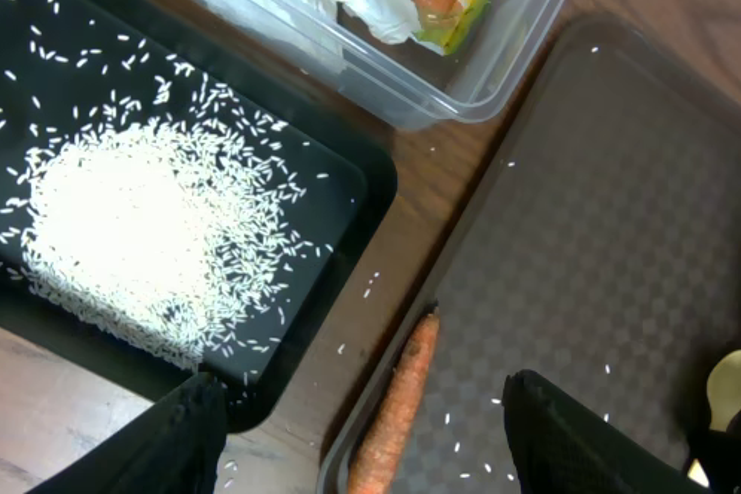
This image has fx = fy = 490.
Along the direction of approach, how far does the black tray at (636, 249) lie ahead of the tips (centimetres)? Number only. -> 24.6
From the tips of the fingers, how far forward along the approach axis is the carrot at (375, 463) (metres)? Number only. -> 0.131
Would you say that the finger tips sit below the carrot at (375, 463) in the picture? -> no
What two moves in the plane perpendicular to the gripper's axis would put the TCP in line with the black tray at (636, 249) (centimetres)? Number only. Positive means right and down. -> (+20.7, +10.2)
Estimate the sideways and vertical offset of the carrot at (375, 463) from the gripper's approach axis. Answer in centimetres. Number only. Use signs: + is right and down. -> (+1.0, +18.8)
